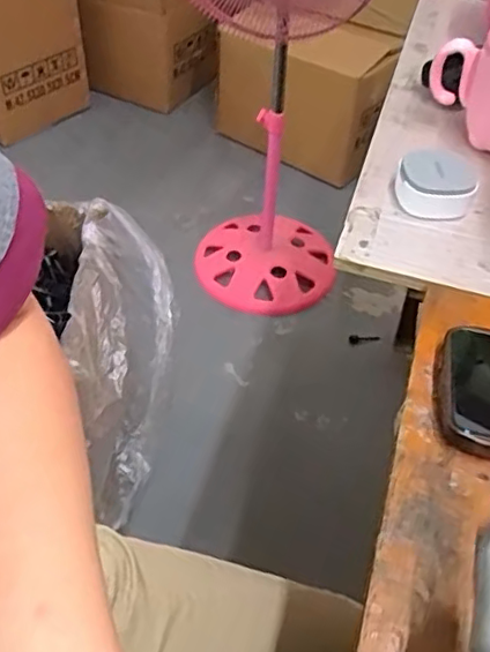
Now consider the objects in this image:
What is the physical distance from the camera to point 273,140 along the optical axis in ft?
4.18

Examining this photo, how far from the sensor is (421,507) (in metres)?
0.35

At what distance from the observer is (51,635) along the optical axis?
0.20 m

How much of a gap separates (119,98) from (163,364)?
123.2 cm

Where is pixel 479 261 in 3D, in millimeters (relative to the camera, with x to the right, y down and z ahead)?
(160, -45, 467)

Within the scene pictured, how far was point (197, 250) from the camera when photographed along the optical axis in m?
1.50

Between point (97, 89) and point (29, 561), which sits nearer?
point (29, 561)

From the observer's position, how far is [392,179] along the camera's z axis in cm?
52.2

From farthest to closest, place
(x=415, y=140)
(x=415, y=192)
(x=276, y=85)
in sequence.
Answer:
(x=276, y=85) → (x=415, y=140) → (x=415, y=192)

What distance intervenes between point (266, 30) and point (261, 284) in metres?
0.53

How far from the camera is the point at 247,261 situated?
142.2cm

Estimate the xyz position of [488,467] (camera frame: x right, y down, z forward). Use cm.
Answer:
(12.4, 7.1, 36.0)

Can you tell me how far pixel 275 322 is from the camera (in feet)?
4.46

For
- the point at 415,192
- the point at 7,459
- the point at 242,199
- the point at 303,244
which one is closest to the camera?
the point at 7,459

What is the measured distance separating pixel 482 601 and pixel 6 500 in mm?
172

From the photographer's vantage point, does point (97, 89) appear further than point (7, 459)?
Yes

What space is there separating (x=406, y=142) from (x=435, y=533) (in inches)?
13.06

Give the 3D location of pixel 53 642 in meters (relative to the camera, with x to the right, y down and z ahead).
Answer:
(-0.056, 0.092, 0.203)

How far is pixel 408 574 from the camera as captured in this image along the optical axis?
32.3cm

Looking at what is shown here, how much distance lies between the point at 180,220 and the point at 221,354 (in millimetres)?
408

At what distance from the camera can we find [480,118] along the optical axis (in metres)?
0.55

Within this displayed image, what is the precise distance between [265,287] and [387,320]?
25.2 centimetres

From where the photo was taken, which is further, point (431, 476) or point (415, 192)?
point (415, 192)
